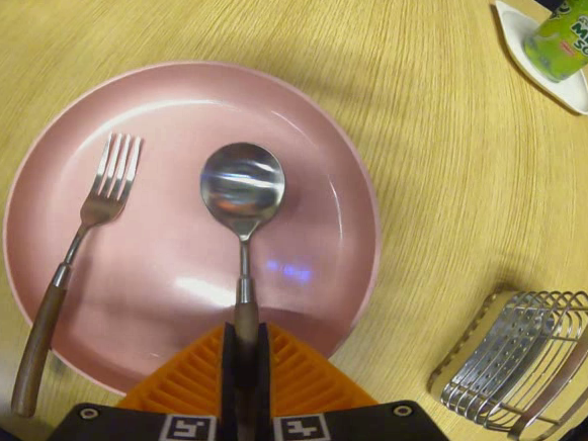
- distance camera to the surface at [232, 76] (centimetres): 17.6
- measured distance the surface at [396, 146] to the surface at [172, 169] (centimetres): 14.6
- the surface at [80, 74] depth value (centimetres): 19.4
